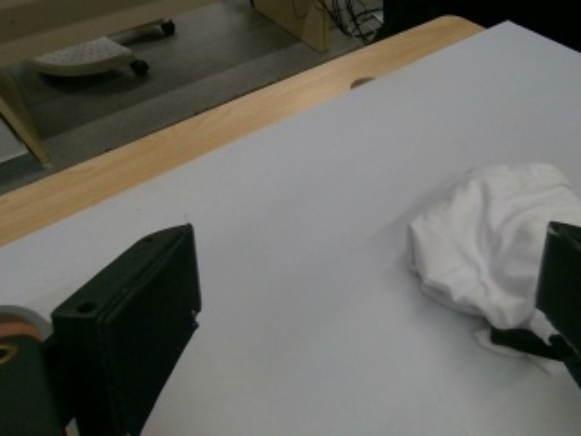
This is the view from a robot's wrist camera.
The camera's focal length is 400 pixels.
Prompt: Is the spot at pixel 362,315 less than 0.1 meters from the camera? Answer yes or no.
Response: No

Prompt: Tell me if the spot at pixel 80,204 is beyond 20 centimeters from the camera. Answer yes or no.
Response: Yes

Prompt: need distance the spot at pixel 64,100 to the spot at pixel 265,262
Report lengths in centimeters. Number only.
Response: 163.8

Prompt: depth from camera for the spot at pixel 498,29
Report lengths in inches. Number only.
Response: 21.2

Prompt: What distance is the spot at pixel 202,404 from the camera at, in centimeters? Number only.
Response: 26.0

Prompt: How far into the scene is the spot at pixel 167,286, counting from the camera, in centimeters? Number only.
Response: 8.0

